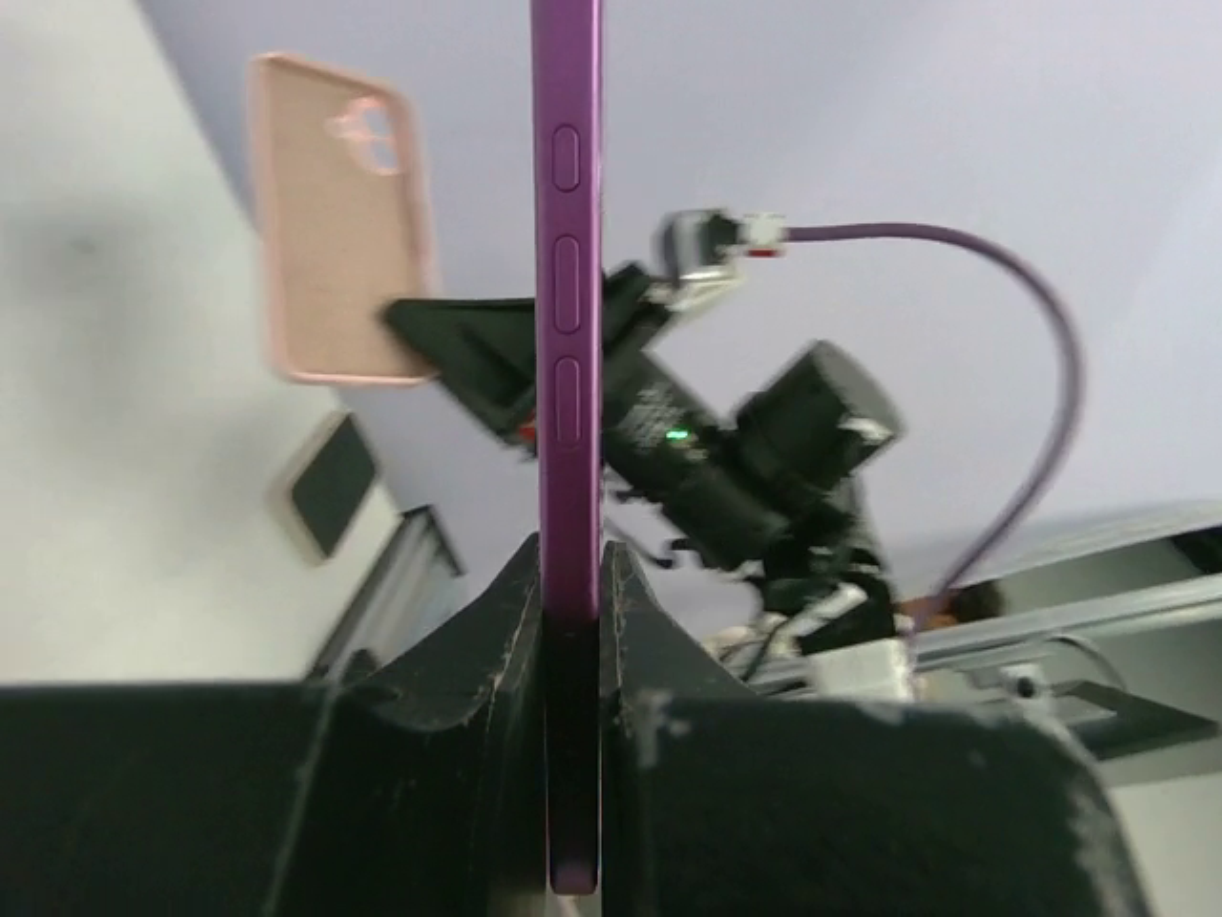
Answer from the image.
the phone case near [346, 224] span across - 3 inches.
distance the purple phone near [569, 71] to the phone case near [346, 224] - 11 inches.
